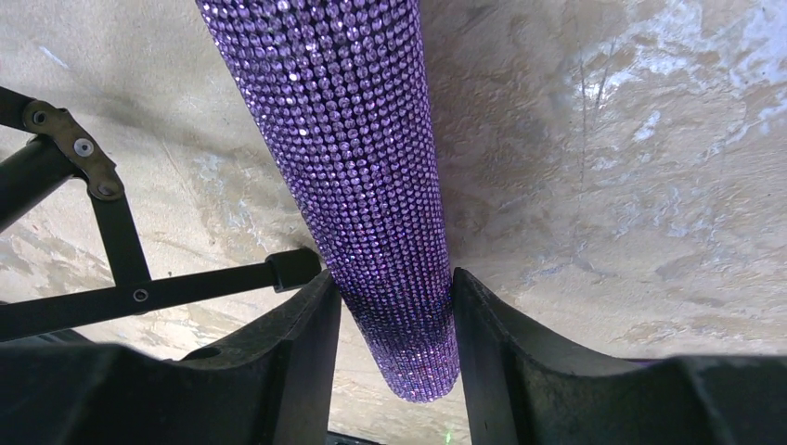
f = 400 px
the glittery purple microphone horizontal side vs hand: left
